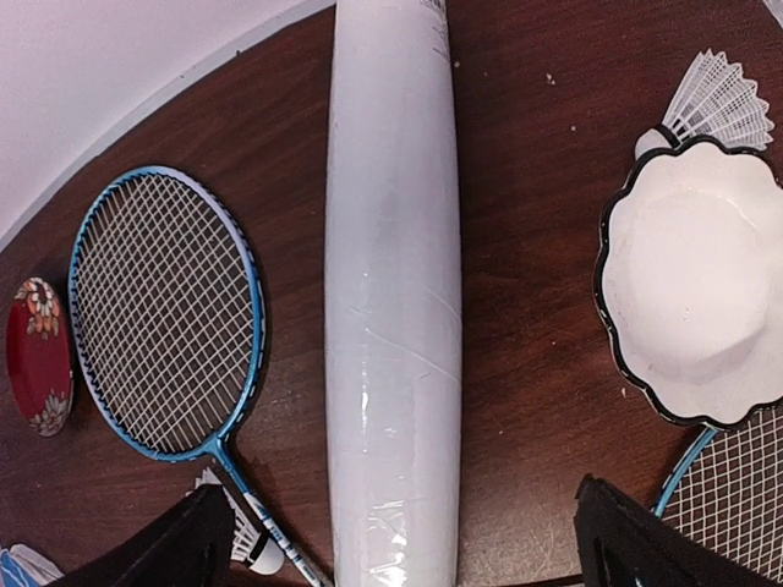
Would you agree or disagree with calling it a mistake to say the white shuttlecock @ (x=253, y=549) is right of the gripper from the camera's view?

Agree

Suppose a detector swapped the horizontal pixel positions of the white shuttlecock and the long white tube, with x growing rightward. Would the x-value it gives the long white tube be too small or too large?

Too small

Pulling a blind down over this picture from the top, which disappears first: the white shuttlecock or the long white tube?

The long white tube

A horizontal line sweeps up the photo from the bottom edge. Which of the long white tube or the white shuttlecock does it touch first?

The white shuttlecock

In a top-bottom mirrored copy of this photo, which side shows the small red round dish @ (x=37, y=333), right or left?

Left

